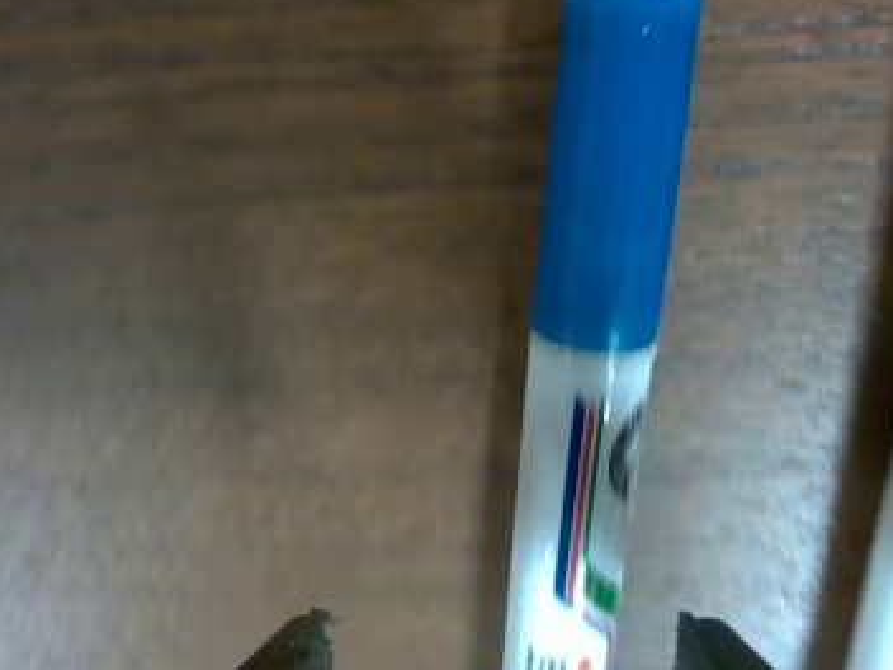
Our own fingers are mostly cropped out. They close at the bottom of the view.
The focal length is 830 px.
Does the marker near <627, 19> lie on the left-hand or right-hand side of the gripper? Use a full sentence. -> Aligning the TCP with the marker near <627, 19> requires a shift to the right.
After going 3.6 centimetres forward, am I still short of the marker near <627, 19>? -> No.
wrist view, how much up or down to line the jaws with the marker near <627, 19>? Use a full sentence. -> In the eye-in-hand camera, the up/down gap between the gripper's aim and the marker near <627, 19> is 6.8 centimetres up.
